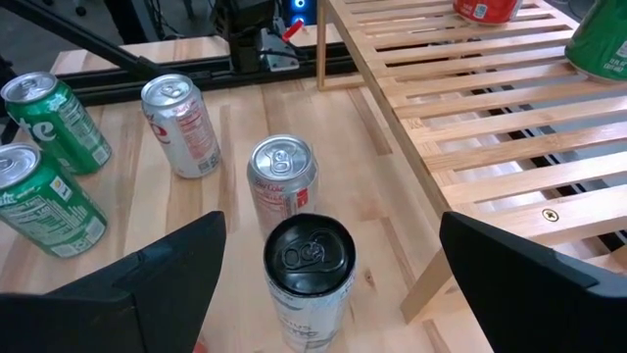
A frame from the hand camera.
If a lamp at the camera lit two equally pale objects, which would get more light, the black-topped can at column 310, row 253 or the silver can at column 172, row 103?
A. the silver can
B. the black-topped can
B
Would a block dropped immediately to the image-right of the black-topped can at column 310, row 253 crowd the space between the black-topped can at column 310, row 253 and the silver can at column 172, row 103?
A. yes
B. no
B
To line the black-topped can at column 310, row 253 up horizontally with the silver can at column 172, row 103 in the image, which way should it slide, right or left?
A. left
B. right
A
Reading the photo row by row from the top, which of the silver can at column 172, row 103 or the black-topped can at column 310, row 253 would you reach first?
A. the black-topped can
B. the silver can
B
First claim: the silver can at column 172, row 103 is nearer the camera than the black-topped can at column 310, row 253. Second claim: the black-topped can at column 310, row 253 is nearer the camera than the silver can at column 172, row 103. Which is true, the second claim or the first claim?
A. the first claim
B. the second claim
B
